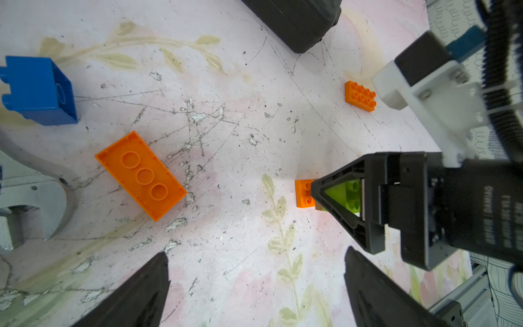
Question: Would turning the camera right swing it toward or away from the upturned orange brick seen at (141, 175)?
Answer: away from

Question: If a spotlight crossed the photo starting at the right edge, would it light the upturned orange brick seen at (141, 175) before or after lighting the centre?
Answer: after

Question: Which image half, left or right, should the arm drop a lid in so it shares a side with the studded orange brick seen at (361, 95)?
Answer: right

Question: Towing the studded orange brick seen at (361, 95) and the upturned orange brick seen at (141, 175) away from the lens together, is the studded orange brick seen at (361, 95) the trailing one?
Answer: no

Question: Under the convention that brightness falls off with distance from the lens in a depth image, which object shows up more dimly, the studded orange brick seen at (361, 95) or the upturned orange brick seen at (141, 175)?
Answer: the studded orange brick

